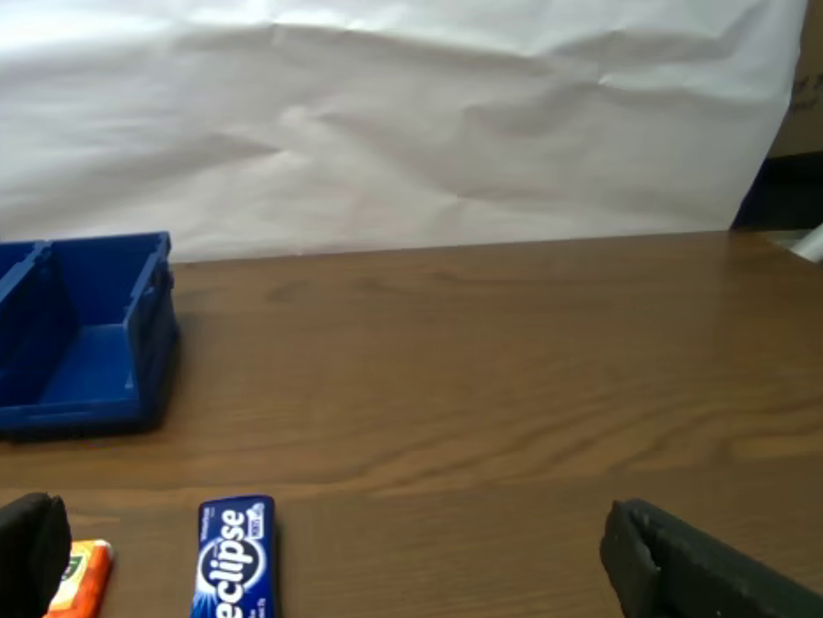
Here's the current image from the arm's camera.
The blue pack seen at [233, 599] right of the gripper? no
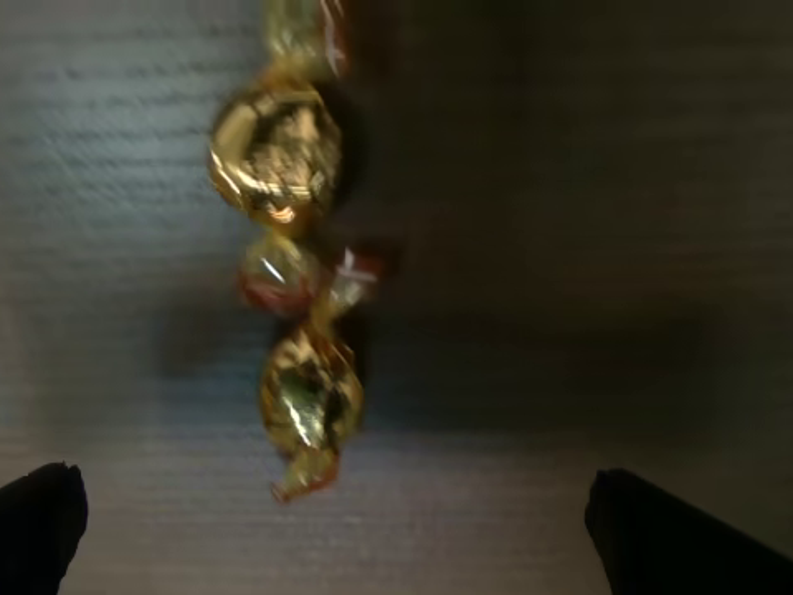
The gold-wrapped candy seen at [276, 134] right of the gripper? no
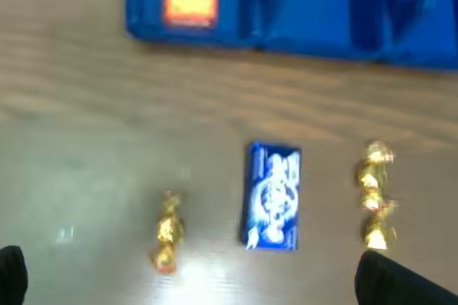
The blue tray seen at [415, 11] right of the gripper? yes
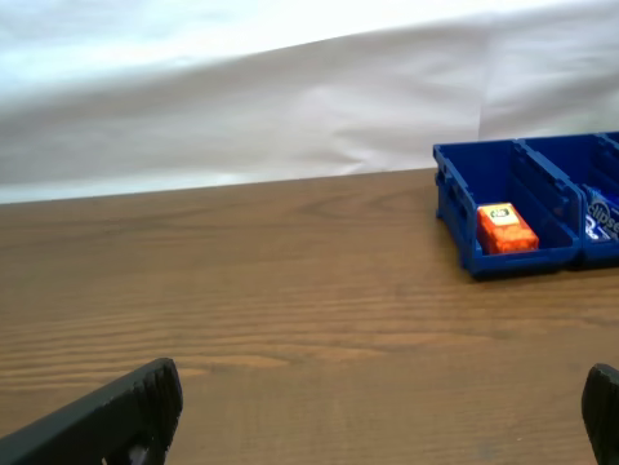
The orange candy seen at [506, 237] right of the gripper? yes
